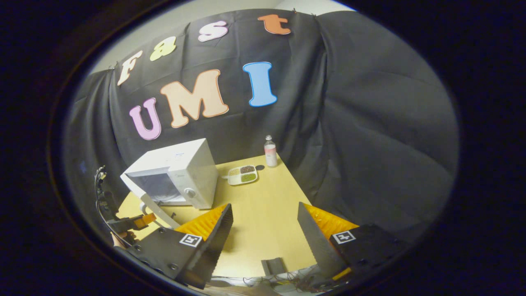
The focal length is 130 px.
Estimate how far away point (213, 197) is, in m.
0.530
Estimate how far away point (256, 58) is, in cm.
54.5
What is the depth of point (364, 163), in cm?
54.5
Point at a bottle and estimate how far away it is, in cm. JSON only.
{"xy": [271, 156], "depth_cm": 68.2}
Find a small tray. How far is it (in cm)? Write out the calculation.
Location: (238, 178)
Opposite edges: (227, 178), (257, 172)
Size in the image = sqrt((257 - 227)**2 + (178 - 172)**2) = 31 px
Actual size ~ 16.3 cm
Distance = focal length * actual size / size in the image = 130 * 16.3 / 31 = 68.4 cm
